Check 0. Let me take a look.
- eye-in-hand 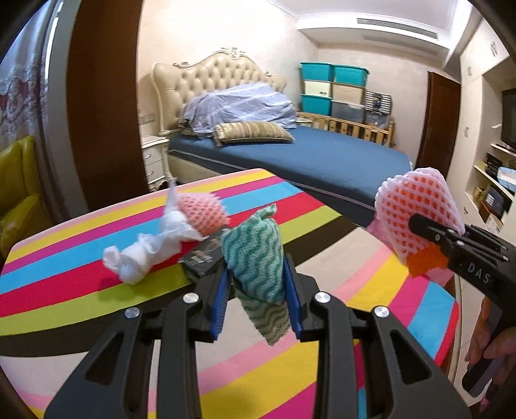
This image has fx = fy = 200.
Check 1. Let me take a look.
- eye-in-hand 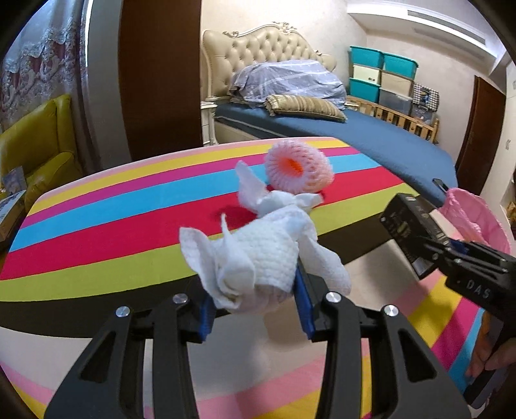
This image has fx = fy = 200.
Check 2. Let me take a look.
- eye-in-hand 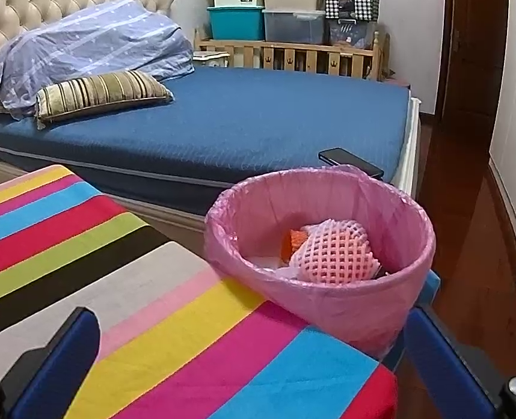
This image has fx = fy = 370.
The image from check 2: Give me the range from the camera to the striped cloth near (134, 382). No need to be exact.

23 cm

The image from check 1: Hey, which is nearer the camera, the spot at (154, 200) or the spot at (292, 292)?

The spot at (292, 292)

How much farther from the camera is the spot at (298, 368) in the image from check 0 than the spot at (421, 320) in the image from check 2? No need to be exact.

5 cm

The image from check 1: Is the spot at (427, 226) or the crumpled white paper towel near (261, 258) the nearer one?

The crumpled white paper towel near (261, 258)

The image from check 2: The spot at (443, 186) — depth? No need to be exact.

232 cm

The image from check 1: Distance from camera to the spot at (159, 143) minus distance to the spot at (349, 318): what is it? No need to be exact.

53 cm

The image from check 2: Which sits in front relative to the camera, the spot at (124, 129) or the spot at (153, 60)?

The spot at (124, 129)

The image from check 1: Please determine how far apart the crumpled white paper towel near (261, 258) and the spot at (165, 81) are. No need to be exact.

66 cm

